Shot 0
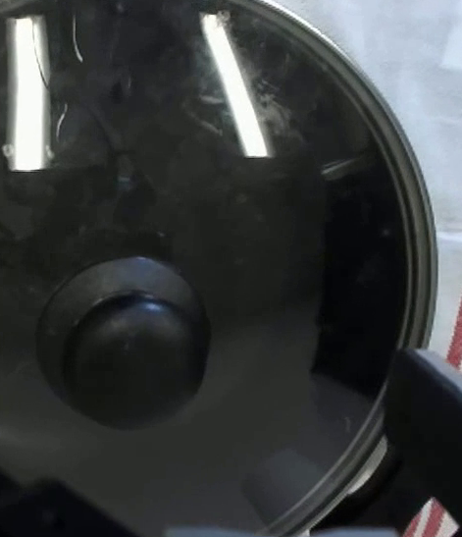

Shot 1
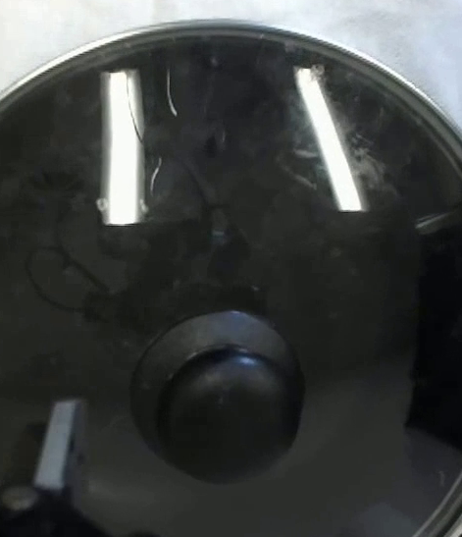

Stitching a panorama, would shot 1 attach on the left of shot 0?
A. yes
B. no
A
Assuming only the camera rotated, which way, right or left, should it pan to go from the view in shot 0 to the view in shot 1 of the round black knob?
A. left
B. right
A
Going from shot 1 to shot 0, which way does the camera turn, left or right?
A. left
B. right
B
